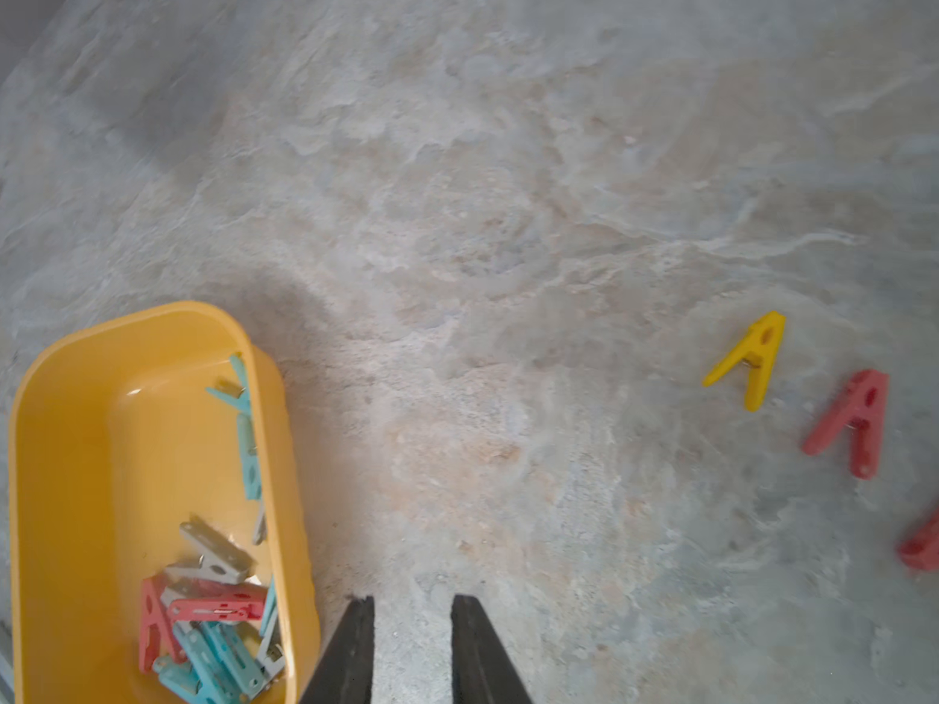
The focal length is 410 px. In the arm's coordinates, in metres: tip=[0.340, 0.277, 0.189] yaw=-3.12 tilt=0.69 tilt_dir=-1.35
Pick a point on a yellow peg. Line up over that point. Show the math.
Yellow peg: pixel (752, 361)
Spot straight below the gripper: (457, 528)
Offset right in the picture: about 0.179 m
Offset up in the picture: about 0.096 m
Picture right, in the arm's axes = (cos(yaw), sin(yaw)) = (cos(-3.12), sin(-3.12)) = (-1.000, -0.022)
Picture up, in the arm's axes = (-sin(yaw), cos(yaw)) = (0.022, -1.000)
Move = offset right * picture right + offset up * picture up = 0.179 * (-1.000, -0.022) + 0.096 * (0.022, -1.000) = (-0.177, -0.100) m
Target = tip + move = (0.340, 0.277) + (-0.177, -0.100) = (0.163, 0.177) m
Distance to move = sqrt((-0.177)^2 + (-0.100)^2) = 0.203 m
Lined up before moving (within 0.02 m)? 0.203 >= 0.02, so no
